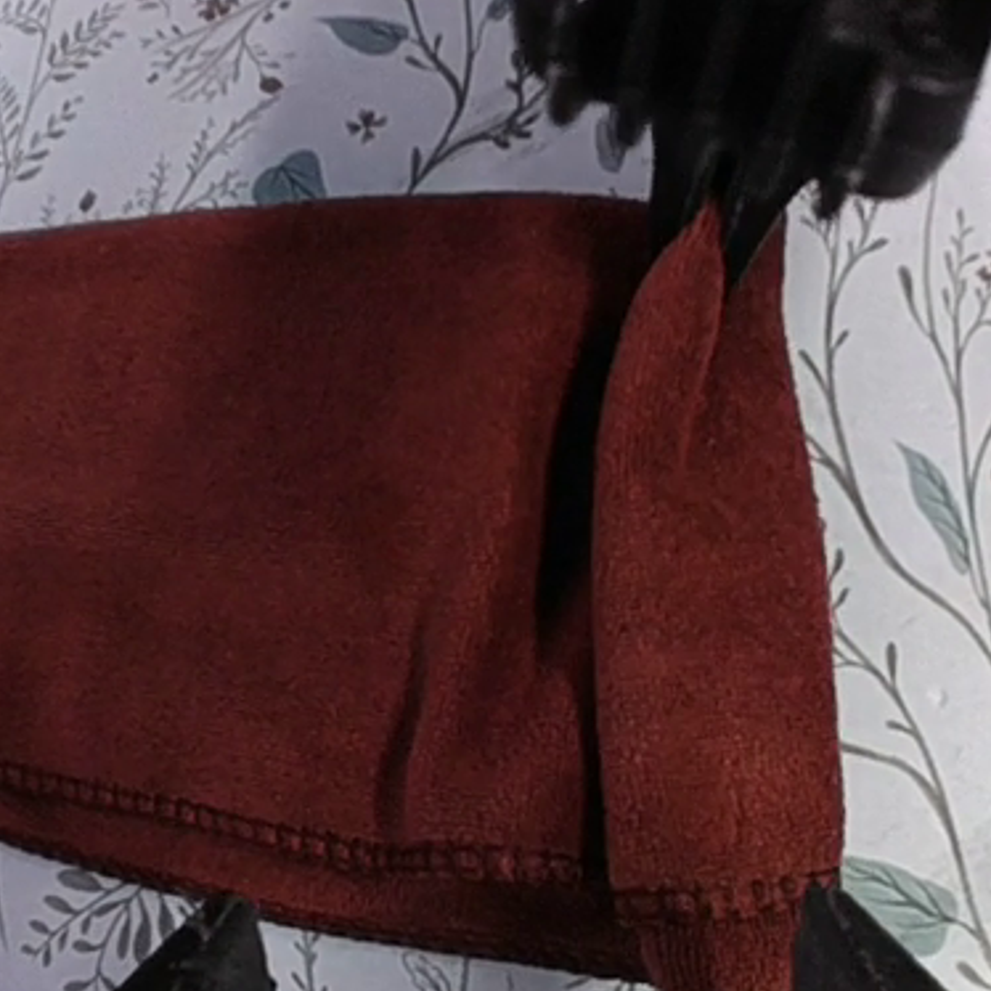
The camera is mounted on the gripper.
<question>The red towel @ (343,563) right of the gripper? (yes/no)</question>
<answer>No.</answer>
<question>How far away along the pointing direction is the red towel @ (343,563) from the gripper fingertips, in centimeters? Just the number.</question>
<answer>8.0</answer>
